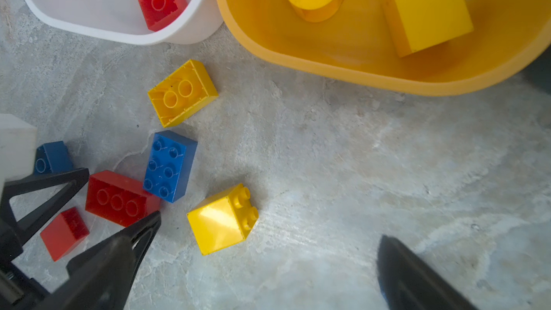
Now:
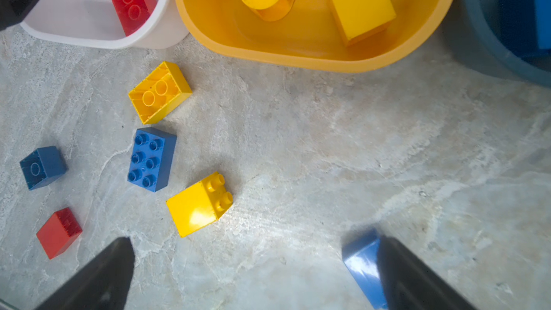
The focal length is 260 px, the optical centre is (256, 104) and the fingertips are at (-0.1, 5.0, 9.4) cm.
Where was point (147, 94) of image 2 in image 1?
[169, 94]
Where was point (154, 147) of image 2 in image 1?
[174, 155]
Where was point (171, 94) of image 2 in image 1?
[196, 97]
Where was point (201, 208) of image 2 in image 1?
[227, 226]
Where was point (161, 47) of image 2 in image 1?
[186, 43]
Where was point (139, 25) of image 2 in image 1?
[166, 20]
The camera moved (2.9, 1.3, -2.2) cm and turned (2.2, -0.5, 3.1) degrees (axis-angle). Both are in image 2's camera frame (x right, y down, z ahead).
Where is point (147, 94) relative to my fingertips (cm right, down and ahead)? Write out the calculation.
In image 1: (169, 94)
Lens distortion: small
Corrected for the turn = (169, 94) rotated by (-2.2, 0.5, -3.1) degrees = (171, 109)
Disparity in x = 171 − 147 = 24 px
Pixels from centre = 171 − 256 = -85 px
Depth = (focal length × move right − pixels from centre × move ahead) / disparity = (260 × 2.9 − (-85) × (-2.2)) / 24 = (754 − 187) / 24 = 567 / 24 = 23.6 cm
Right of the camera = (x − centre x) × depth / focal length = (147 − 256) × 23.6 / 260 = -9.9 cm
Down from the camera = (y − centre y) × depth / focal length = (94 − 104) × 23.6 / 260 = -0.9 cm
From the fingertips = (right, down, depth) − fingertips = (-9.9, -0.9, 23.6) − (-0.1, 5.0, 9.4) = (-9.8, -5.9, 14.2) cm
Is that point where the fingertips would close? no
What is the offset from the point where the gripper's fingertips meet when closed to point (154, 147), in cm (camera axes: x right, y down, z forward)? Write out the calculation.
In image 1: (174, 155)
Lens distortion: small
Corrected for the turn = (174, 155) rotated by (-2.2, 0.5, -3.1) degrees = (179, 170)
Disparity in x = 179 − 154 = 25 px
Pixels from centre = 179 − 256 = -77 px
Depth = (focal length × move right − pixels from centre × move ahead) / disparity = (260 × 2.9 − (-77) × (-2.2)) / 25 = (754 − 169.4) / 25 = 584.6 / 25 = 23.4 cm
Right of the camera ≈ -9.1 cm
Down from the camera ≈ 3.7 cm
From the fingertips = (right, down, depth) − fingertips = (-9.1, 3.7, 23.4) − (-0.1, 5.0, 9.4) = (-9.0, -1.3, 14.0) cm
Is that point where the fingertips would close? no
